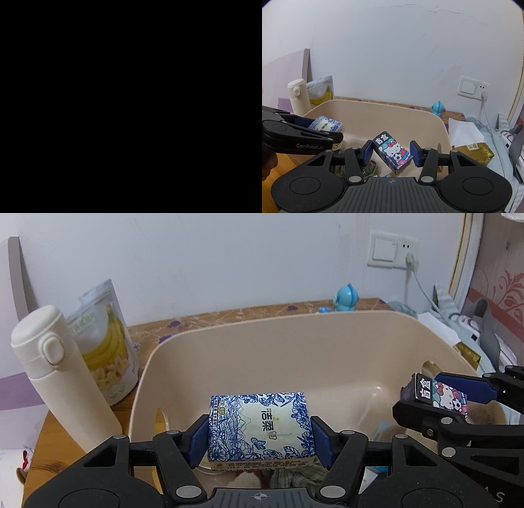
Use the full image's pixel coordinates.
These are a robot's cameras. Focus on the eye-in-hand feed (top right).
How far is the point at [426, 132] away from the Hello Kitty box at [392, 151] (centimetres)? It comes to 18.0 centimetres.
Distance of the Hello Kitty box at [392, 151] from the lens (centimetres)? Close to 12.3 centimetres.
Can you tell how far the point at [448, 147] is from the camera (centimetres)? Somewhere near 17.8 centimetres.
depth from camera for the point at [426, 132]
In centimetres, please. Roughly 28.3 centimetres.
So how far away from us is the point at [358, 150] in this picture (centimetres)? Maybe 10.1 centimetres.
